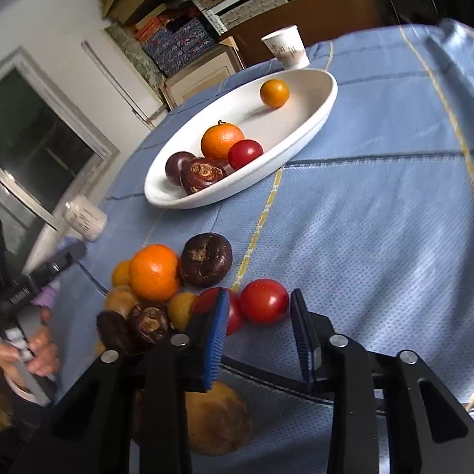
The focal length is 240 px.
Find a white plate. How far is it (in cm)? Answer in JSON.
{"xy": [313, 128], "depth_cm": 16.9}
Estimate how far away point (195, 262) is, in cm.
16.5
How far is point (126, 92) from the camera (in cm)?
117.9
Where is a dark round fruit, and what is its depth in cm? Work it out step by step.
Location: (206, 258)
Endpoints: (200, 288), (211, 232)
Span in the image = sqrt((211 - 200)^2 + (288 - 232)^2) = 57 px
Physical span: about 4.1 cm
Distance = focal length * physical span / span in the image = 240 * 4.1 / 57 = 17.3 cm
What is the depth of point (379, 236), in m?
0.129
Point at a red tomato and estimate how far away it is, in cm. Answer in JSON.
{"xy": [265, 301], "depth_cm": 12.1}
